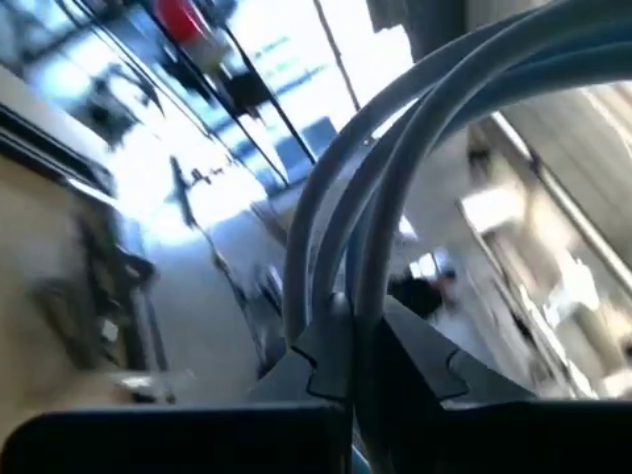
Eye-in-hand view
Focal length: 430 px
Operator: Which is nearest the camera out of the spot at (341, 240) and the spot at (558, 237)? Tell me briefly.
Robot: The spot at (341, 240), by the look of it.
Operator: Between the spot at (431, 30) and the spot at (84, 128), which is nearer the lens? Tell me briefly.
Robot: Should be the spot at (84, 128).
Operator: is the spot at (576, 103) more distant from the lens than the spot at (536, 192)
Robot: no
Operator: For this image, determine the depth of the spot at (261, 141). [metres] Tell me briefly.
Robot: About 3.71 m.
